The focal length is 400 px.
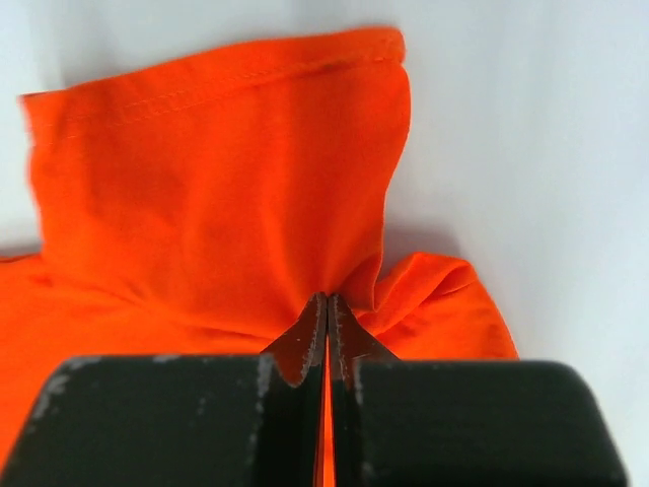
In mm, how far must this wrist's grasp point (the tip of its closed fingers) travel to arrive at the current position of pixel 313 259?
20

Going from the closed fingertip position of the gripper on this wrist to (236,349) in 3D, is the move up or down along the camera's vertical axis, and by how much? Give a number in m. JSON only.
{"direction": "down", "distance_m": 0.035}

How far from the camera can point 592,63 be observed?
16.1 centimetres

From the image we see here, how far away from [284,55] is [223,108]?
3.2cm

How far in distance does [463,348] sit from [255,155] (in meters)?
0.13

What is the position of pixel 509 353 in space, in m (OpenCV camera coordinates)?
(0.092, 0.057, 0.196)

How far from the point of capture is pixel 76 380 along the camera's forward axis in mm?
33

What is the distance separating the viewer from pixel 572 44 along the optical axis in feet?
0.52

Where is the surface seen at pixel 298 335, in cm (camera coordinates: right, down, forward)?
(-0.6, 2.2, 9.3)

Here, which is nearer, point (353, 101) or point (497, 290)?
point (353, 101)

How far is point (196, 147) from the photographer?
0.16 meters

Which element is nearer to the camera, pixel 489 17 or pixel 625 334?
pixel 489 17

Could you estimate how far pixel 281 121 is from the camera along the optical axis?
0.16m

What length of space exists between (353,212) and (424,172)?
40 millimetres

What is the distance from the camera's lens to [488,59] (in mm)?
160

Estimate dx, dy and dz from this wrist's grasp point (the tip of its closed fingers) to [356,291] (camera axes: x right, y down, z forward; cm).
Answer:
(1.4, 0.5, 1.8)

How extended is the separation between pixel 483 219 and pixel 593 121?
2.41 inches

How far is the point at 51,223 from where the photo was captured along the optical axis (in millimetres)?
172

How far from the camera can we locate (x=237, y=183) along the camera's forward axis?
0.17 m

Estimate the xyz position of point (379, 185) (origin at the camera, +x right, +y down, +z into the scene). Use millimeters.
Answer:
(22, -22, 160)

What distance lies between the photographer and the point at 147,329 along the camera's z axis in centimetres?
18.8

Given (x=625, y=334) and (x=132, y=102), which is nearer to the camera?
(x=132, y=102)

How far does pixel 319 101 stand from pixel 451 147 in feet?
0.20

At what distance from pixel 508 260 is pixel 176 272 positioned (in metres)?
0.16

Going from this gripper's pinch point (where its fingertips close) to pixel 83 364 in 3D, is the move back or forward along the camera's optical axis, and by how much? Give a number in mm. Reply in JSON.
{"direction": "back", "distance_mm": 115}
